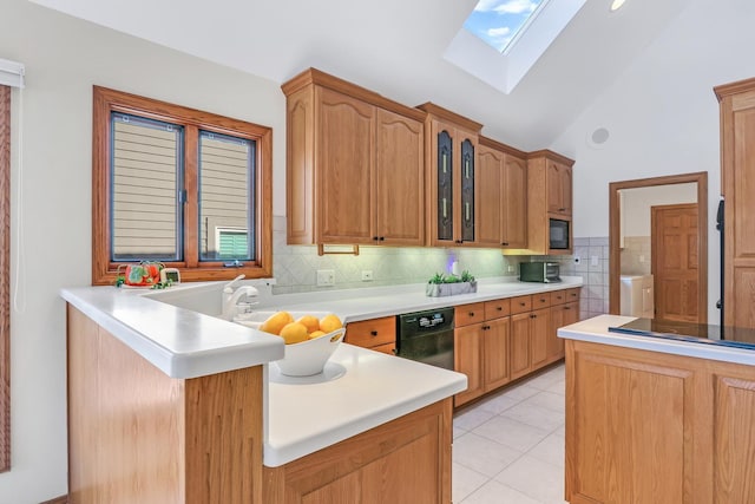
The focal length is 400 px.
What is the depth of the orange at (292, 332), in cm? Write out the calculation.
Edges: (279, 333), (308, 333)
Actual size ≈ 6.8 cm
Size in the image = 308 − 279 = 29 px
Depth = focal length × actual size / size in the image = 400 × 6.8 / 29 = 93.8 cm
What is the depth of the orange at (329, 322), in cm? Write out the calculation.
Edges: (319, 324), (343, 324)
Actual size ≈ 6.0 cm
Size in the image = 343 − 319 = 24 px
Depth = focal length × actual size / size in the image = 400 × 6.0 / 24 = 100.0 cm
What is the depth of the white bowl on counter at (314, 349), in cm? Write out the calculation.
Edges: (276, 361), (341, 341)
Actual size ≈ 16.6 cm
Size in the image = √((341 − 276)² + (361 − 341)²) = 68 px
Depth = focal length × actual size / size in the image = 400 × 16.6 / 68 = 97.6 cm
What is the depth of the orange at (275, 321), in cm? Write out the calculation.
Edges: (266, 332), (288, 312)
Actual size ≈ 7.6 cm
Size in the image = √((288 − 266)² + (332 − 312)²) = 30 px
Depth = focal length × actual size / size in the image = 400 × 7.6 / 30 = 101.3 cm
